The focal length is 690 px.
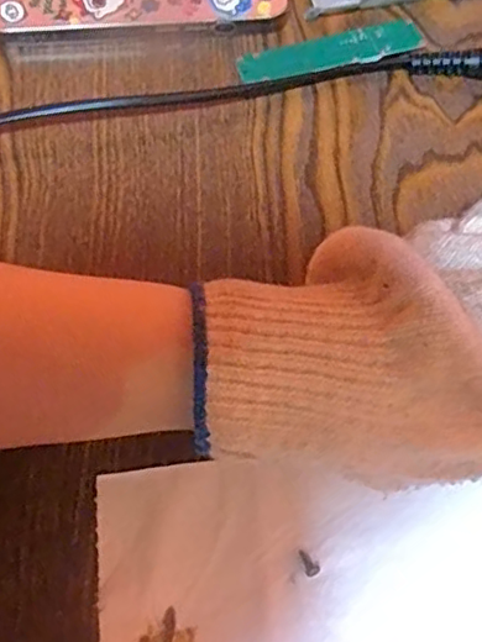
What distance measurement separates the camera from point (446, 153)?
0.302 m

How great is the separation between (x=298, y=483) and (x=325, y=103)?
6.80 inches

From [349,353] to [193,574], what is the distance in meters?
0.099

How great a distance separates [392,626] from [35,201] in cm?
20.8

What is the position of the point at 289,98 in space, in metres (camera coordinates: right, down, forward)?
(0.022, -0.102, 0.313)

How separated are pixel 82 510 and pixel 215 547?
4.7cm

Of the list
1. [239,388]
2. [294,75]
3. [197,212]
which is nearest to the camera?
[239,388]

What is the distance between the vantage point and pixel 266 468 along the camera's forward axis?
239 millimetres

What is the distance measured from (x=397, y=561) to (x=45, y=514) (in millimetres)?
118

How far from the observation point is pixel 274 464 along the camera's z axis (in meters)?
0.239

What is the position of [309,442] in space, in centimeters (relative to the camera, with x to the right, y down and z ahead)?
(1.7, 3.1, 17.7)

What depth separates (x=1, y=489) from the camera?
0.775ft

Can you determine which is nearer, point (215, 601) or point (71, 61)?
point (215, 601)

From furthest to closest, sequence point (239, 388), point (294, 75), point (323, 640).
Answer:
point (294, 75)
point (323, 640)
point (239, 388)

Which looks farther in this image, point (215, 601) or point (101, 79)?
point (101, 79)

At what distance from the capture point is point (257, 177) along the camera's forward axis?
29.5cm

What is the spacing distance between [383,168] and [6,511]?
201 millimetres

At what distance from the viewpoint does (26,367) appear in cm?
20.9

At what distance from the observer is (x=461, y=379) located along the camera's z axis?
17.3cm

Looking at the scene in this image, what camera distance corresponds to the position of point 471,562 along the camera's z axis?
0.229 metres

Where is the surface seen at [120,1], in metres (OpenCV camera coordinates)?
(-0.057, -0.151, 0.323)

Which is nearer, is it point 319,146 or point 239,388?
point 239,388

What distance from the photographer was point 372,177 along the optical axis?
0.295 m
